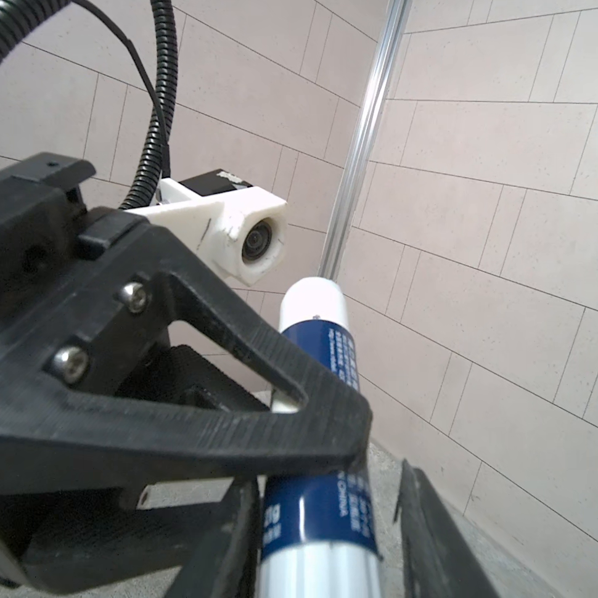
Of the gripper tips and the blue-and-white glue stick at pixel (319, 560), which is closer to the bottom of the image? The blue-and-white glue stick at pixel (319, 560).
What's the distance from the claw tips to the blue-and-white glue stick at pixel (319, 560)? Roughly 0.017 m.
